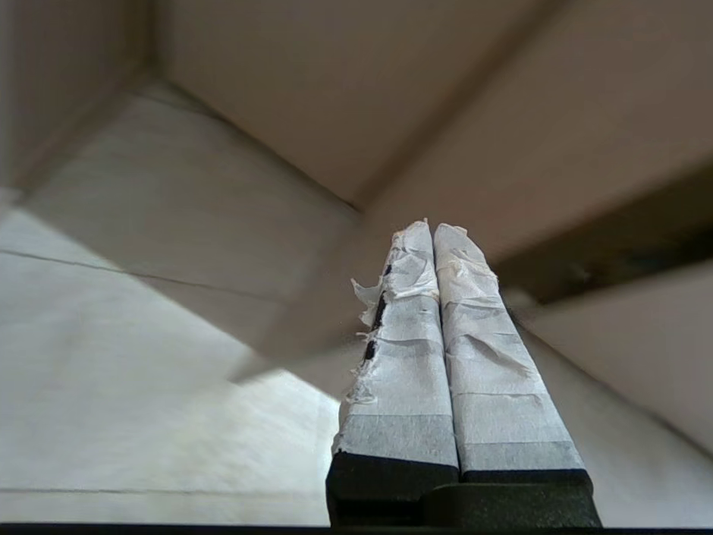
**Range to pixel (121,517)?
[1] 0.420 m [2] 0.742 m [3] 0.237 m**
2

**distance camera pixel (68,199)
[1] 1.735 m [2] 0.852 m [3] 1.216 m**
2

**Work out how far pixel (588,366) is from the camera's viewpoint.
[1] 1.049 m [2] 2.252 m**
1

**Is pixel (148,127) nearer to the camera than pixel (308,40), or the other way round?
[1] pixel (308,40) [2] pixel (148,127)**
1

